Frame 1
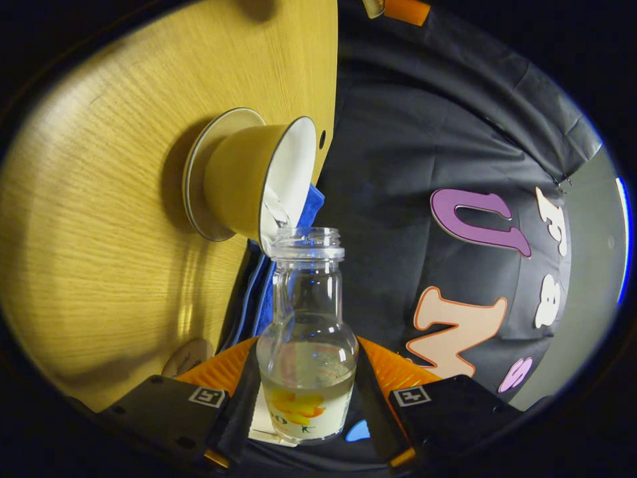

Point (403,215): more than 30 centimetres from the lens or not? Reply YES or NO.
YES
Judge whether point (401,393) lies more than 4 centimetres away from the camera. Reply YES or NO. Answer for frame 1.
YES
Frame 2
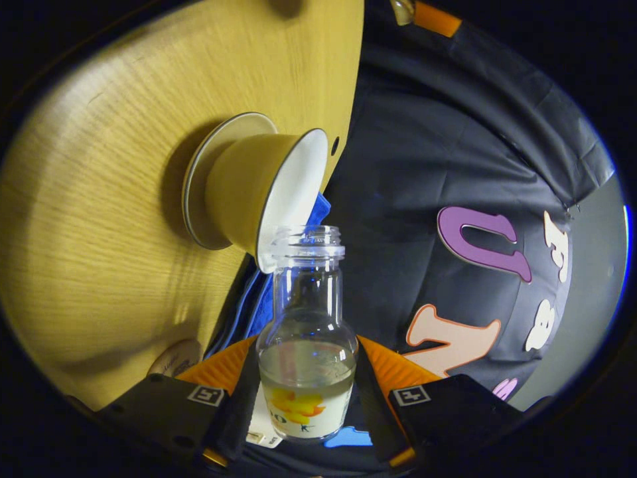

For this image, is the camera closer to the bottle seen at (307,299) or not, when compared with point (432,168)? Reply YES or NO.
YES
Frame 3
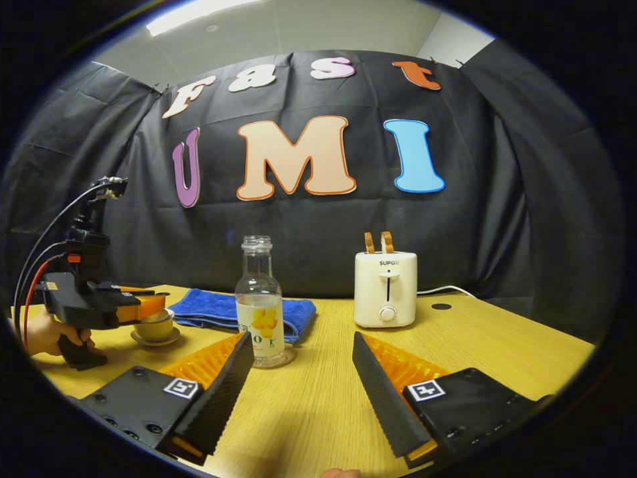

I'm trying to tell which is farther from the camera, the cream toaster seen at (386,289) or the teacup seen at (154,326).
the cream toaster
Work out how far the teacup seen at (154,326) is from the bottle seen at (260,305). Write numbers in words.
nineteen centimetres
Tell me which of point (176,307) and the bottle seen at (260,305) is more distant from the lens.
point (176,307)
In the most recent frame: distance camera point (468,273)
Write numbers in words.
fifty-four centimetres
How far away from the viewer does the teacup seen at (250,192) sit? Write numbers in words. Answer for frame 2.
six centimetres
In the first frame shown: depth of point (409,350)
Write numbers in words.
forty centimetres
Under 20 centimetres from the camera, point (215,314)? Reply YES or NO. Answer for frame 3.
NO
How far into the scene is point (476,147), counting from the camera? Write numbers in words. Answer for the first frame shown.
forty-three centimetres
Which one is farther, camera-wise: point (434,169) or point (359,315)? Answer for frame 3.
point (434,169)
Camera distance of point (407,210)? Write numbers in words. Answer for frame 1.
fifty-one centimetres
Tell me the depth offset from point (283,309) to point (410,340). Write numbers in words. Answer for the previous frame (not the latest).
thirty centimetres
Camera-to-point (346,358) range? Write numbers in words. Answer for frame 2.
nine centimetres
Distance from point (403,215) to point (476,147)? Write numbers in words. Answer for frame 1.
thirty-five centimetres
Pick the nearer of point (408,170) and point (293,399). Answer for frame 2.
point (293,399)
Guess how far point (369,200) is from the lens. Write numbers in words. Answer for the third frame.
fifty-seven centimetres
